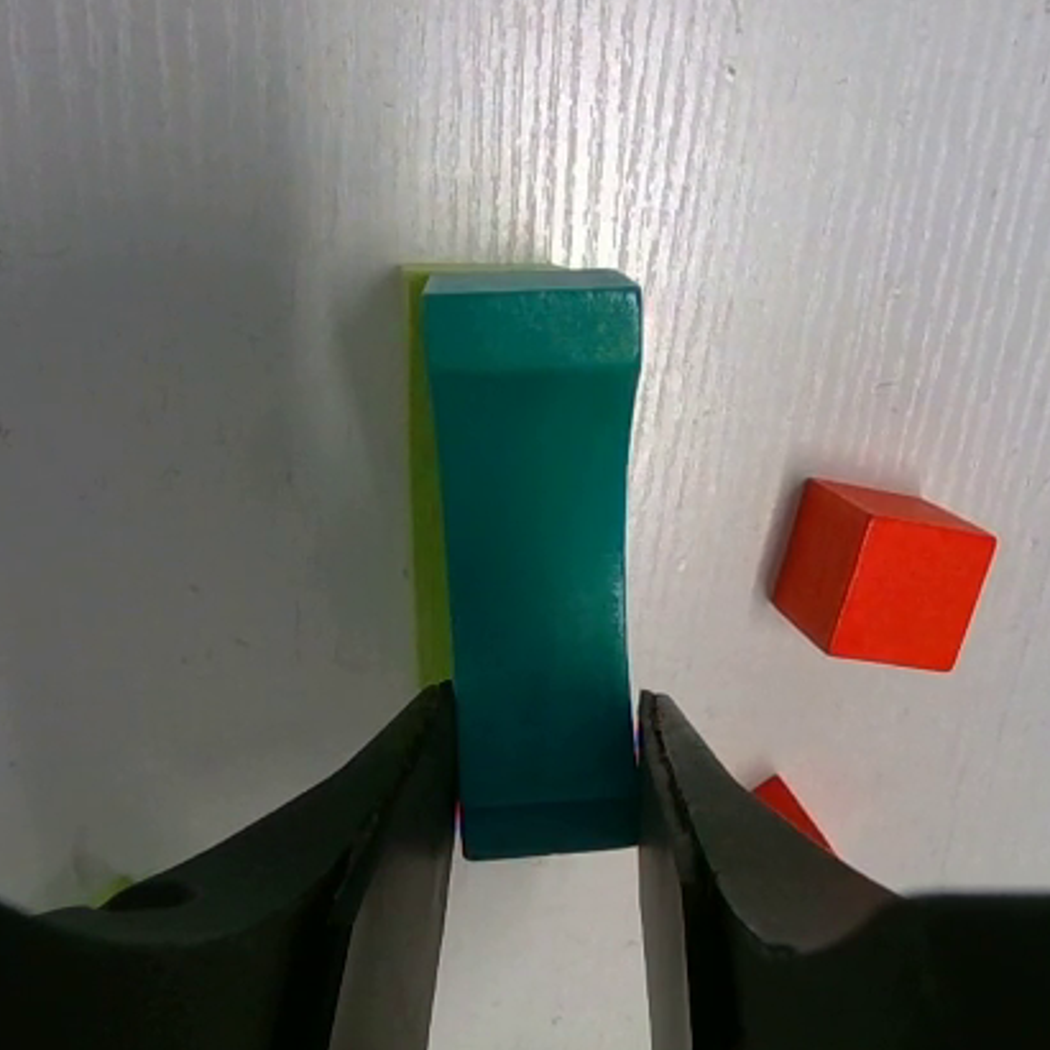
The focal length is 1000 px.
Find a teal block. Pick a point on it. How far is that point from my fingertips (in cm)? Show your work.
Where the fingertips would meet: pixel (550, 714), depth ~ 14.9 cm
Teal block: pixel (532, 351), depth ~ 11.7 cm
Ahead = object depth - fingertip depth = 11.7 - 14.9 = -3.2 cm
Right of the fingertips ~ -0.1 cm
Down from the fingertips ~ -4.6 cm
Total distance = sqrt(ahead**2 + right**2 + down**2) = sqrt((-3.2)**2 + (-0.1)**2 + (-4.6)**2) = 5.6 cm
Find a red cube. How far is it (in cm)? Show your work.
Position in the image: (880, 581)
Opposite edges: (788, 550), (974, 606)
Apparent size = sqrt((974 - 788)**2 + (606 - 550)**2) = 194 px
Actual size ~ 3.3 cm
Distance from the camera = focal length * actual size / apparent size = 1000 * 3.3 / 194 = 17.0 cm
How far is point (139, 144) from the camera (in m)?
0.141
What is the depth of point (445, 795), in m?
0.118
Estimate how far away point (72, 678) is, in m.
0.166
